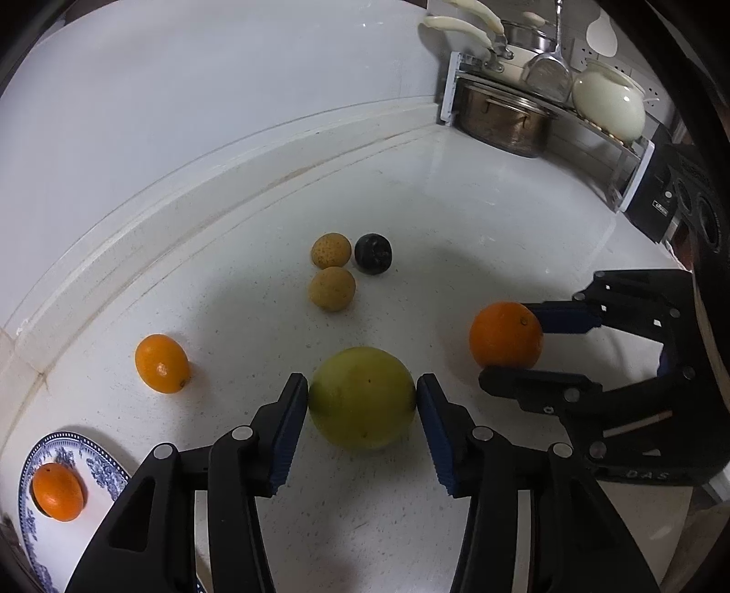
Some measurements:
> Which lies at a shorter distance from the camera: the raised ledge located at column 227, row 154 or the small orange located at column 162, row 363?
small orange
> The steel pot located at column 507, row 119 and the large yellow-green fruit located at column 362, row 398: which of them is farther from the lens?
steel pot
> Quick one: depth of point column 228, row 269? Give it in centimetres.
19.6
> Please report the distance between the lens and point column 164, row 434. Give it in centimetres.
12.0
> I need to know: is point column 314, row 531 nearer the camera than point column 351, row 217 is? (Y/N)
Y
